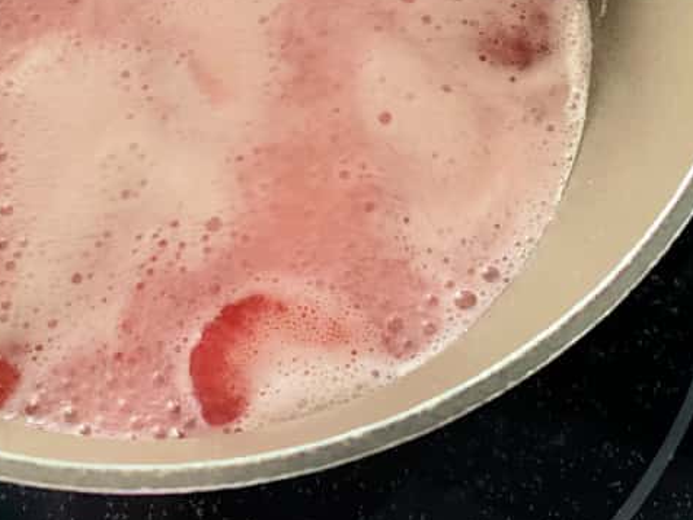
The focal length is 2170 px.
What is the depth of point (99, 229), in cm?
40.4
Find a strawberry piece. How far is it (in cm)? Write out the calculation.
Pixel: (227, 357)
Endpoints: (206, 420), (252, 293)
Span in the image = √((252 - 206)² + (420 - 293)²) = 135 px
True span ≈ 2.4 cm
Distance from the camera = focal length × true span / span in the image = 2170 × 2.4 / 135 = 38.6 cm
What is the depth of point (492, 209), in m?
0.404
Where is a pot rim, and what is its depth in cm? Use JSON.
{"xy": [235, 463], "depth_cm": 31.1}
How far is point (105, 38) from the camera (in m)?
0.429
